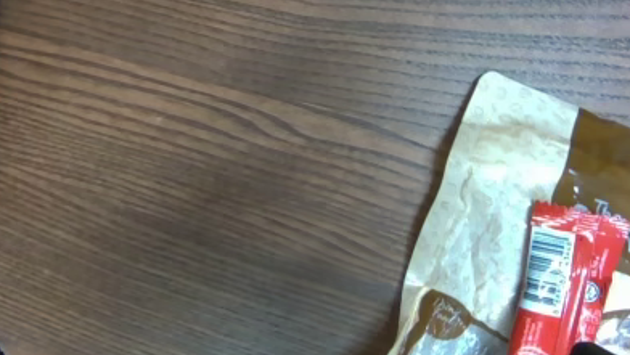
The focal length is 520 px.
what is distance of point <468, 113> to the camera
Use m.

Around 0.235 meters.

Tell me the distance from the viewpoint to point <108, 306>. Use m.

Around 0.265 meters.

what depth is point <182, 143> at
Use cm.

Around 25.6 centimeters.

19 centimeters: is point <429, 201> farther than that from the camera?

Yes.

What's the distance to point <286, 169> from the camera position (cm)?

Around 25.1 centimeters.

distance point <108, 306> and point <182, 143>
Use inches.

Around 3.7 inches.

